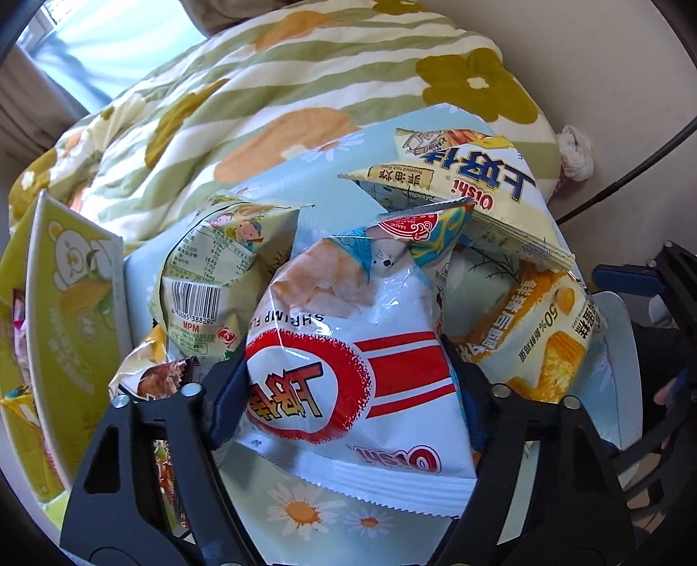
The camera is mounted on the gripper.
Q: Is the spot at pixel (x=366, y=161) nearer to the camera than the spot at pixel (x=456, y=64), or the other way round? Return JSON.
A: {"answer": "spot at pixel (x=366, y=161)"}
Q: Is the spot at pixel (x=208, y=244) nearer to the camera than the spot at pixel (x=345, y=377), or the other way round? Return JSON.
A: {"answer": "spot at pixel (x=345, y=377)"}
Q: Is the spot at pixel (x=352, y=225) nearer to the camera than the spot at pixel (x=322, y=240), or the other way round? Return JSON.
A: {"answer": "spot at pixel (x=322, y=240)"}
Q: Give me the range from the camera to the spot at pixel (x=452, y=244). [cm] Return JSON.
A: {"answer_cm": 10.7}
